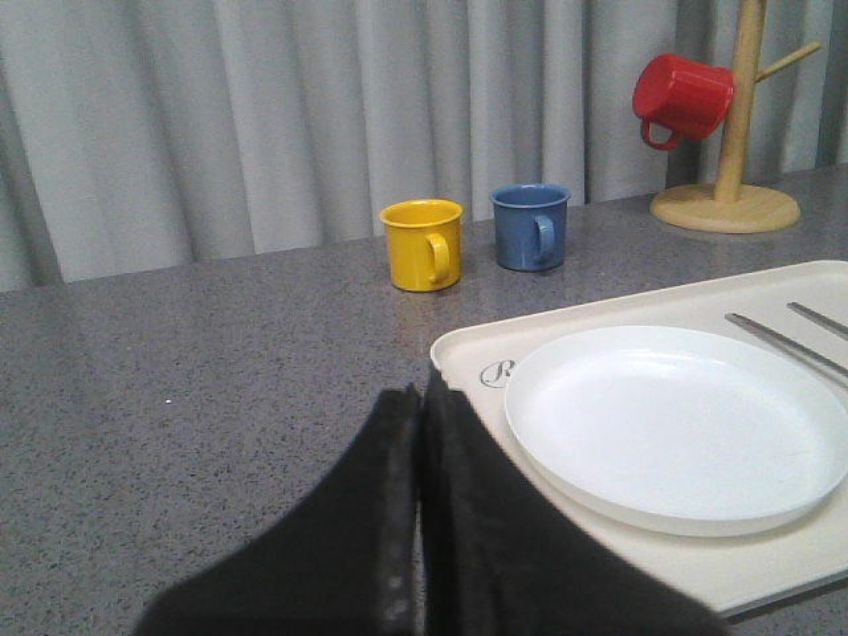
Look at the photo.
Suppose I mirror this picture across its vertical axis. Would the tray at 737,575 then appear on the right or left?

left

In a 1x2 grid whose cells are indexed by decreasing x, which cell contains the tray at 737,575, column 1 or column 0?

column 0

